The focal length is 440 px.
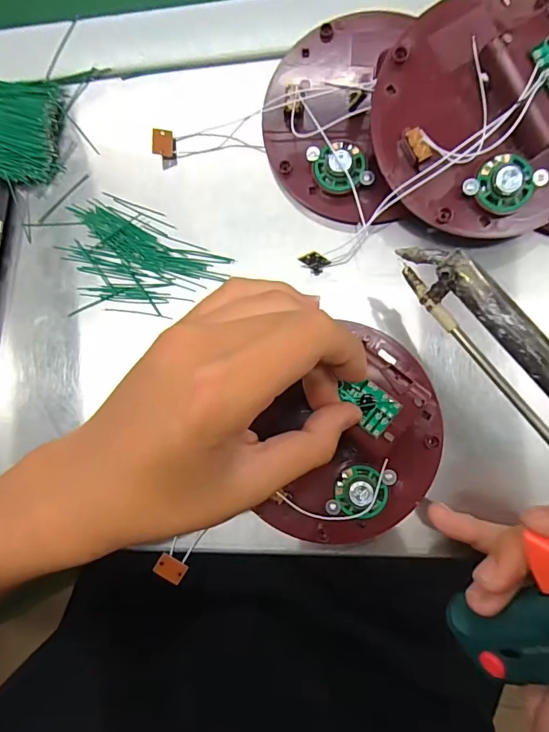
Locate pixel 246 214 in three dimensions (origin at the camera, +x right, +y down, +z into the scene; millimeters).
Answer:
(-17, -93, 272)

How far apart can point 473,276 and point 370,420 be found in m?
0.099

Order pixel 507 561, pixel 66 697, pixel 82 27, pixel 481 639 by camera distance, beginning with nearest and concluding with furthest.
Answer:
pixel 507 561 < pixel 481 639 < pixel 66 697 < pixel 82 27

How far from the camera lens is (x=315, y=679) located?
32.8cm

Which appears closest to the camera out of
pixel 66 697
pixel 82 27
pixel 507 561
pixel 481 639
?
pixel 507 561

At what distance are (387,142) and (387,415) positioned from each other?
0.144m

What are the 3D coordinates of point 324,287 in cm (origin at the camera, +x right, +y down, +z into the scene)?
(3.1, -5.0, 28.1)

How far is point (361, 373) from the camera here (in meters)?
0.198

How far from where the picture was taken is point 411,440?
0.242 metres

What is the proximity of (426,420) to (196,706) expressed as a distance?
0.246 metres

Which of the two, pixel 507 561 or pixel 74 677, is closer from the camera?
pixel 507 561

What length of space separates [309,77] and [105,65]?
0.436 ft

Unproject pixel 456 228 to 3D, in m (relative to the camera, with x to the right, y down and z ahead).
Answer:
(0.101, -0.077, 0.247)

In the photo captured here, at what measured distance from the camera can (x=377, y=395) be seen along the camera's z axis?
0.232m

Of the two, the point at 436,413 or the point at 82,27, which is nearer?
the point at 436,413

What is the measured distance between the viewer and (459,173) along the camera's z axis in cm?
23.5

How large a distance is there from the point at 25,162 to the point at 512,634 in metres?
0.372

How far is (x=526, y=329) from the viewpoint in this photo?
0.488 ft

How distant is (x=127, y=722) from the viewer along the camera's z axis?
0.876 ft

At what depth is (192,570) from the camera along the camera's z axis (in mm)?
317

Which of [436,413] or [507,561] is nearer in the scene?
[507,561]

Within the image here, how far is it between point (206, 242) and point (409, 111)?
0.434ft

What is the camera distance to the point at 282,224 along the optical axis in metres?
0.271
